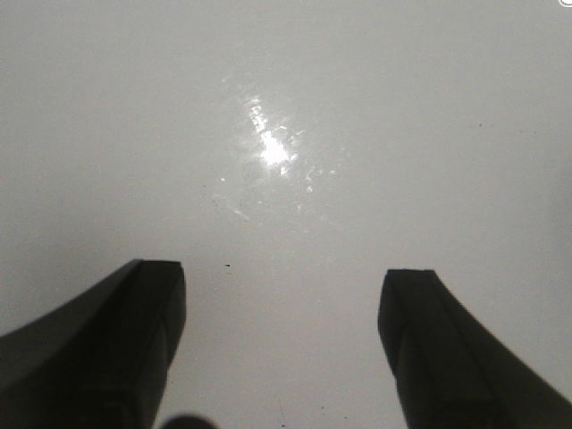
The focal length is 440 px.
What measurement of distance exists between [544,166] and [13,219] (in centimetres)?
42.5

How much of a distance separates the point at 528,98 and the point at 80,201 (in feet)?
1.255

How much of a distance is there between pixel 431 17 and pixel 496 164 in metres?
0.161

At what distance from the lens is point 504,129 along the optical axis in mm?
363

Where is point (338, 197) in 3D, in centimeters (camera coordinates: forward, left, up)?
(34.7, -4.1, -0.3)

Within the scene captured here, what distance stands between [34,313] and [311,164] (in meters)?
0.237

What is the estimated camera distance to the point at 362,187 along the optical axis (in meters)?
0.350

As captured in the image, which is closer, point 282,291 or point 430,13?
point 282,291

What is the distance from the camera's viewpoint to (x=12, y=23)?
17.69 inches

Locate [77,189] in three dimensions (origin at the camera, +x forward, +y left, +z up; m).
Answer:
(0.366, 0.173, 0.005)

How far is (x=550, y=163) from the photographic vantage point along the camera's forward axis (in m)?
0.348

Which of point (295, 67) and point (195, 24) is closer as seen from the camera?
point (295, 67)

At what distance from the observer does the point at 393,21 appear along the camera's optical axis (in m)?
0.418

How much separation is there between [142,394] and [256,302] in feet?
0.803

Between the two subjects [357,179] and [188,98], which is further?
[188,98]

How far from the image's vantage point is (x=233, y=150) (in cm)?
37.1

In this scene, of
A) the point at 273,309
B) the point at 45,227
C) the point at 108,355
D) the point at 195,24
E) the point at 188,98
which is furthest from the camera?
the point at 195,24

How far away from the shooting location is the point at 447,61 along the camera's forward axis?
1.295 ft

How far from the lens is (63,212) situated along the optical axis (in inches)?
14.07

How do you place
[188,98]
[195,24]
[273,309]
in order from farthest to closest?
[195,24] → [188,98] → [273,309]

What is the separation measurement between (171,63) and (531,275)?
1.149 ft

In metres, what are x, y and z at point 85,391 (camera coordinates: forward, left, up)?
(0.072, 0.033, -0.032)

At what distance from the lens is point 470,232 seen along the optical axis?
32.9 centimetres
